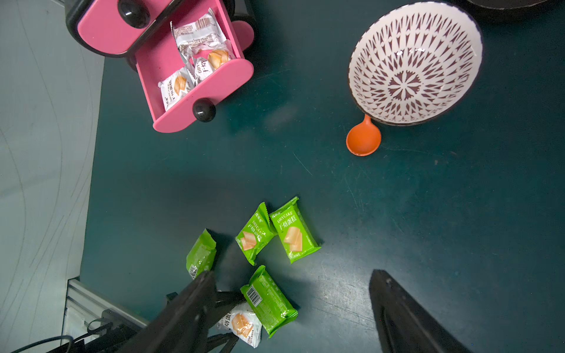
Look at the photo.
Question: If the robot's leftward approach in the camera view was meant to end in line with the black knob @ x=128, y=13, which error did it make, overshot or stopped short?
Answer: stopped short

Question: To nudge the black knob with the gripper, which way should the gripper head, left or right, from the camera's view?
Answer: left

